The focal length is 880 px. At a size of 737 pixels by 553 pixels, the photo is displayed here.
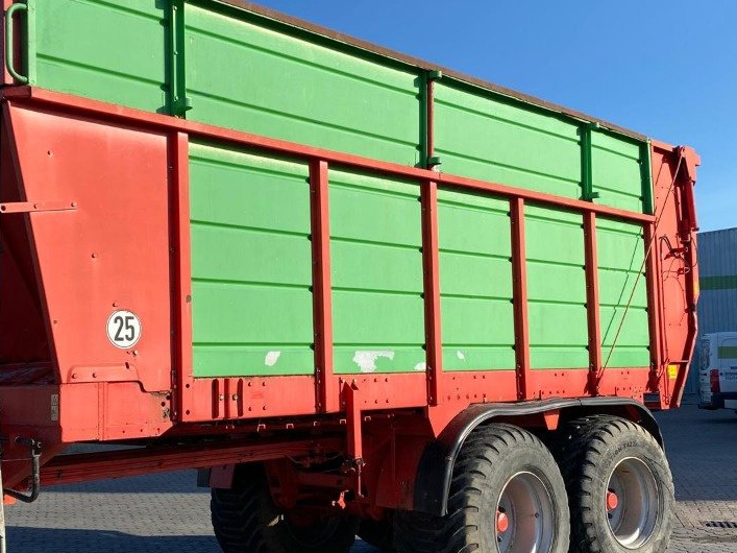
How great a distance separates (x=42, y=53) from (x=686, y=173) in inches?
227

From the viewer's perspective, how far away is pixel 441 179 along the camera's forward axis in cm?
535

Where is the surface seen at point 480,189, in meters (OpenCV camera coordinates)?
(0.70, -0.55, 5.64)

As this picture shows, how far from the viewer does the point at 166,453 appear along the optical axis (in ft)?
14.8

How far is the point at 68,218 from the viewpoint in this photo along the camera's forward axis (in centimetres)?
361

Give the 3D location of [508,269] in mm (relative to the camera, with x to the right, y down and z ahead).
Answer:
(906, -42, 5849)

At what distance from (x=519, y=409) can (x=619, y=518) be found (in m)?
1.76

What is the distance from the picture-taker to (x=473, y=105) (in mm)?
5782

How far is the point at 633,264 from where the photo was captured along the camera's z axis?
23.2 ft

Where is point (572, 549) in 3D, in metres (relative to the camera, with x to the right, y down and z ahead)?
(1.39, 1.87, 6.09)

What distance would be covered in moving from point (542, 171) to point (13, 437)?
13.1 ft

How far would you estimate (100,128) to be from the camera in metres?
3.78

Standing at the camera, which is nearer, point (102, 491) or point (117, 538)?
point (117, 538)

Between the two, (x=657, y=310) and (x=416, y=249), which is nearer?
(x=416, y=249)

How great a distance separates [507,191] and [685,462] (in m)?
9.56

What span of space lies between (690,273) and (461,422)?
3452mm

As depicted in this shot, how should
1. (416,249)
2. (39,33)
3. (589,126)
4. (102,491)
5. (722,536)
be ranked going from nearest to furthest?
(39,33), (416,249), (589,126), (722,536), (102,491)

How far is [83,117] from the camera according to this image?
3712 millimetres

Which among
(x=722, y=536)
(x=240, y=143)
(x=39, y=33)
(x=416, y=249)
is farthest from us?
(x=722, y=536)

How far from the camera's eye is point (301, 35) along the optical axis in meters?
4.74

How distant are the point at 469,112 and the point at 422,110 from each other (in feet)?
1.54

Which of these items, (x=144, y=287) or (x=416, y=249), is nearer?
(x=144, y=287)

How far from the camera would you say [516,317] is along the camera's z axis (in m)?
5.84
